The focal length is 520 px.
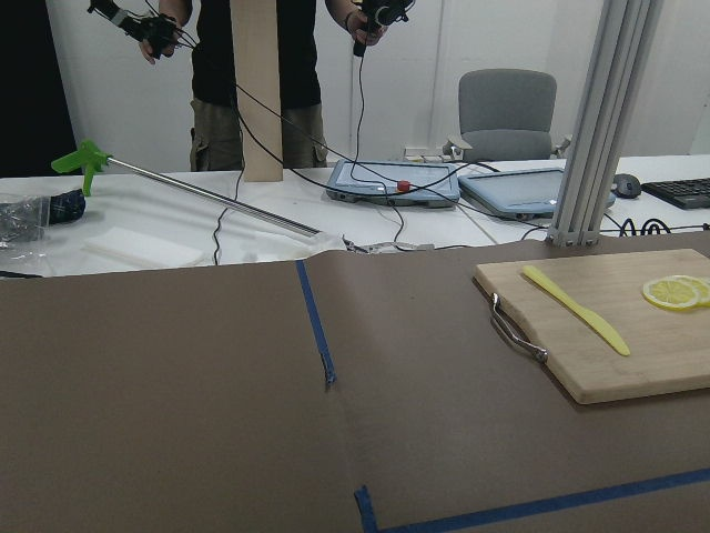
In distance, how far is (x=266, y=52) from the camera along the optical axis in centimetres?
110.8

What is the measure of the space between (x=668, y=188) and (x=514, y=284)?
900 mm

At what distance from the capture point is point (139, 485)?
0.374 meters

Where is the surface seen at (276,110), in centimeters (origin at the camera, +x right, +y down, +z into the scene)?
(-17.8, -36.0, 116.9)

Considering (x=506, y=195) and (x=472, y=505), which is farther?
(x=506, y=195)

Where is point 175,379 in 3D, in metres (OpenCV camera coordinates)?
(-0.165, 0.101, 0.473)

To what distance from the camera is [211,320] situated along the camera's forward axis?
0.556 meters

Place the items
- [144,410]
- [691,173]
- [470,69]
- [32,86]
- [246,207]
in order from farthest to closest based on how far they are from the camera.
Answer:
[470,69]
[32,86]
[691,173]
[246,207]
[144,410]

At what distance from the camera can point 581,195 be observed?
27.40 inches

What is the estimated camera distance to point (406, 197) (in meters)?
1.111

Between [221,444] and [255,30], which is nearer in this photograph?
[221,444]

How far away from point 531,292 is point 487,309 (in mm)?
55

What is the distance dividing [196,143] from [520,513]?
141.1 cm

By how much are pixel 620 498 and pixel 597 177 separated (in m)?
0.441

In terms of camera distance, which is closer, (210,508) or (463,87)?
(210,508)

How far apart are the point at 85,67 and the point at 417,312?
220.6cm

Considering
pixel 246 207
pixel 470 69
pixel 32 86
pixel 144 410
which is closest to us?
pixel 144 410

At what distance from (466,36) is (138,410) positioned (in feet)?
8.153

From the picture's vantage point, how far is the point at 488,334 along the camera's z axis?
0.550 metres

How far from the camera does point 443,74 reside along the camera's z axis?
253.6 cm

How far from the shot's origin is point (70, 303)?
57.4 centimetres

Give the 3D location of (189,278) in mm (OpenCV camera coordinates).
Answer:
(-204, 11, 631)

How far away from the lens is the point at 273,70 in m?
1.128
